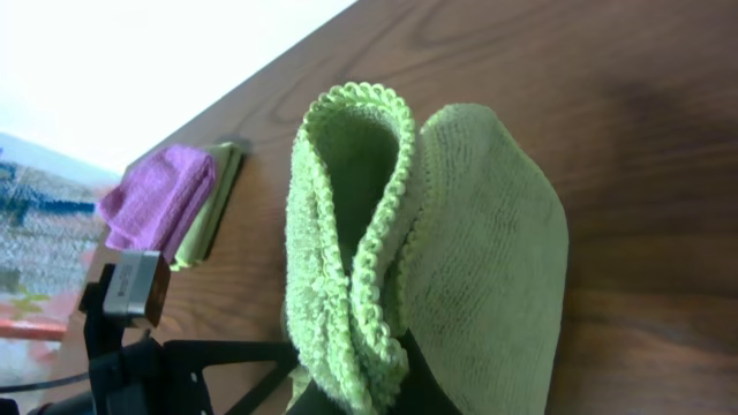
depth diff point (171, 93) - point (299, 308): 21.7 inches
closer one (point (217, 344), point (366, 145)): point (366, 145)
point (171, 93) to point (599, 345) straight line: 27.0 inches
